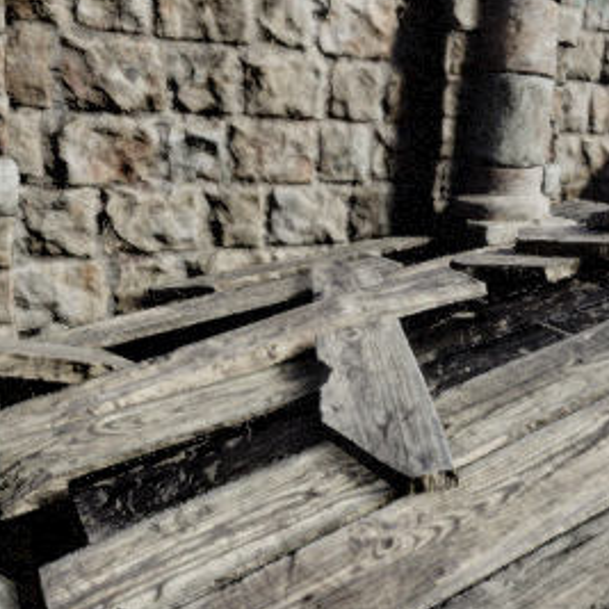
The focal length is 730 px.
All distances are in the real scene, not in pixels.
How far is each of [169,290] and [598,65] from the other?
4496mm

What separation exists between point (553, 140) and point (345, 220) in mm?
2056

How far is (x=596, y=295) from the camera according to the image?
14.0 feet

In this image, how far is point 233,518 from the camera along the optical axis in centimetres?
265

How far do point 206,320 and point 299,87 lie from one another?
1.95m

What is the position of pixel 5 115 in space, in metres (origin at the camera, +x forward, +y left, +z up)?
(4.68, 1.63, 1.08)

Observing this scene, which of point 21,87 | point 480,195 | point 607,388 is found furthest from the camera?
point 480,195

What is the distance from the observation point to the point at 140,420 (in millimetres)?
3519

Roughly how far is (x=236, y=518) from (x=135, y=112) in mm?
3346

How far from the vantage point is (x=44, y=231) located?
5167mm

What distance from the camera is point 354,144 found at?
5850 millimetres

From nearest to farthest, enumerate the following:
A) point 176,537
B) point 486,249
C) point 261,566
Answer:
point 261,566 → point 176,537 → point 486,249

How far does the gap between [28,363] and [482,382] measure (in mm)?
2332

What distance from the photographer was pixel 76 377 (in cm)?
416

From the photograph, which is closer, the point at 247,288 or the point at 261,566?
the point at 261,566

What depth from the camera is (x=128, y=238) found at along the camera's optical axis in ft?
17.6

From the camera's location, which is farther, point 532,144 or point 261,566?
point 532,144

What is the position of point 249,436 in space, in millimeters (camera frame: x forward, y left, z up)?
(3274, 202, -571)

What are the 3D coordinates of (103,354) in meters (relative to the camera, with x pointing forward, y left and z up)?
(4.43, 1.06, -0.28)

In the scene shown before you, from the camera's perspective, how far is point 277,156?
5.63 metres

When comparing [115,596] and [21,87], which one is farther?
[21,87]

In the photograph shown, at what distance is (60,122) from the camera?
505 centimetres

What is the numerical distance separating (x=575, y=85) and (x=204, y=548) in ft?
18.9
